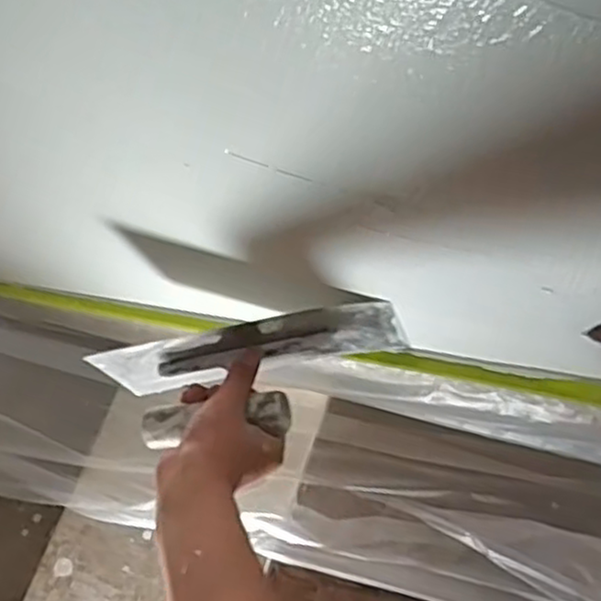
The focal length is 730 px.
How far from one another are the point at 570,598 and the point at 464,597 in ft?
0.257

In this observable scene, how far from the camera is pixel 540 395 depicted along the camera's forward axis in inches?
21.27

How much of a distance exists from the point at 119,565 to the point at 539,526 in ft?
1.529

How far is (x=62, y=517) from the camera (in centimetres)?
82.5

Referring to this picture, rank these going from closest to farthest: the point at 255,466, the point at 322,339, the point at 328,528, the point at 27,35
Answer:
the point at 255,466, the point at 322,339, the point at 328,528, the point at 27,35

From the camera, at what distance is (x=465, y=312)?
21.56 inches

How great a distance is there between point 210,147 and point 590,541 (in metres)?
0.754

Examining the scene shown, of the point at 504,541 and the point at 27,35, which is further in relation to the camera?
the point at 27,35

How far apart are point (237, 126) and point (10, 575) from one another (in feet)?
2.319

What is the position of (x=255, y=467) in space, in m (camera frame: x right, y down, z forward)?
(-0.033, 0.120, 0.528)

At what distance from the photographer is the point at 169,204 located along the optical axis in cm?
109.7

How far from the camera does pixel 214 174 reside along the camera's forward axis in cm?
109.7

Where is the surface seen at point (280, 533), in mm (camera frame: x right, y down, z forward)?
(-19, 210, 665)

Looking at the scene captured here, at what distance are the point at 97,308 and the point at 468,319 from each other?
463 millimetres

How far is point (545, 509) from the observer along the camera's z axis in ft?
1.898

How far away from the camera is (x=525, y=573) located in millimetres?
557

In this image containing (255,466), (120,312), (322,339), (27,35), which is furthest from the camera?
(27,35)

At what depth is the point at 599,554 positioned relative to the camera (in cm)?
53.5

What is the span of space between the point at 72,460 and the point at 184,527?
0.426 m

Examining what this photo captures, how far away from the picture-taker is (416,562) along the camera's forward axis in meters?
0.598

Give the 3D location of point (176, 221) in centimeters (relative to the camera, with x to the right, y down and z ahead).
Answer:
(-18.9, -12.0, 109.9)

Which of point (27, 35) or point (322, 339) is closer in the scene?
point (322, 339)

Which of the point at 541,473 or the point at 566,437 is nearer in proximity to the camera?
the point at 566,437
